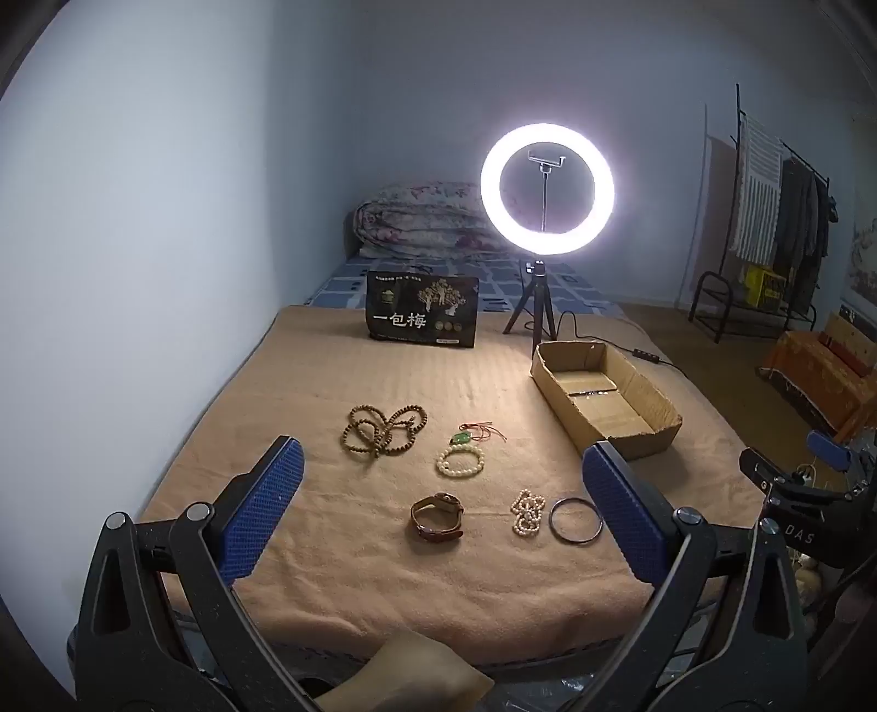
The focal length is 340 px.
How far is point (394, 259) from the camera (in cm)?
136.2
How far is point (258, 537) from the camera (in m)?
0.074
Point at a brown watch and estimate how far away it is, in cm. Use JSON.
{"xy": [439, 500], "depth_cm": 35.7}
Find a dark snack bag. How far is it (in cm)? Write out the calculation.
Location: (415, 307)
Edge pixels: (366, 304), (477, 312)
Size in pixels = √((477 − 366)² + (312 − 304)²) = 111 px
Physical size ≈ 23.2 cm
Distance from the camera = focal length × physical size ÷ size in pixels = 340 × 23.2 ÷ 111 = 71.1 cm
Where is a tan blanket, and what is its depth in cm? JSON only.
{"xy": [345, 574], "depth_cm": 27.6}
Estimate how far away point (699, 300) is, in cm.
193.8
